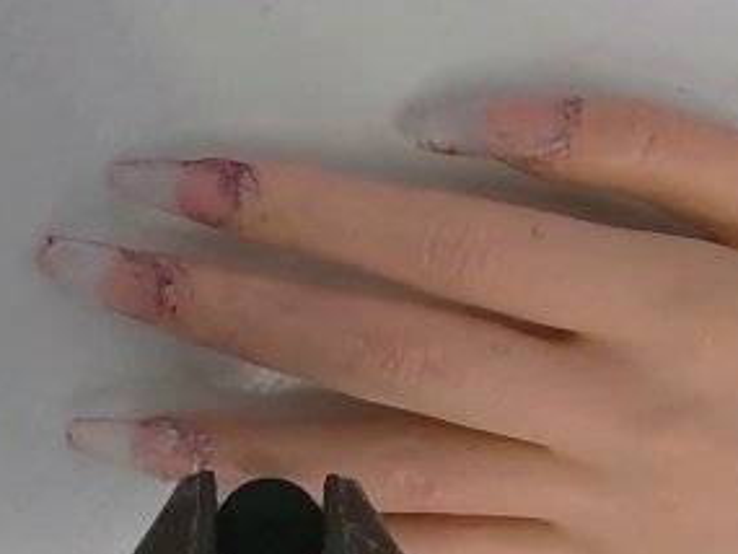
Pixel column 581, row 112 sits 7.1 in from the camera.
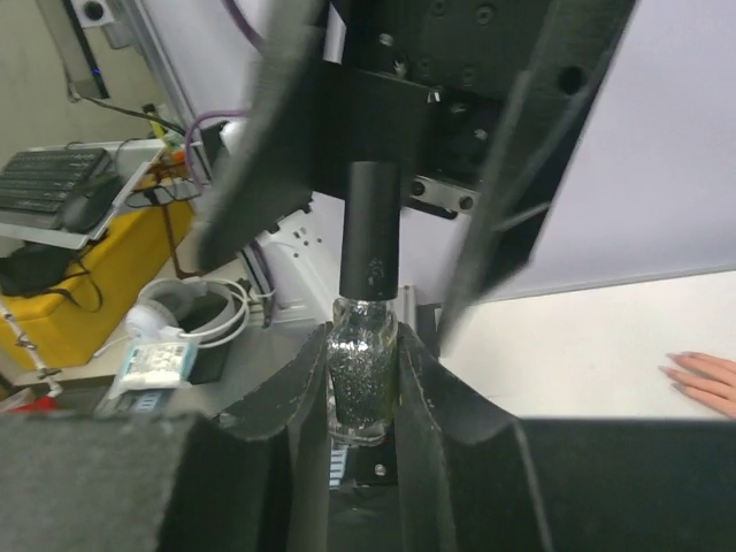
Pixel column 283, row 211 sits 6.0 in from the camera.
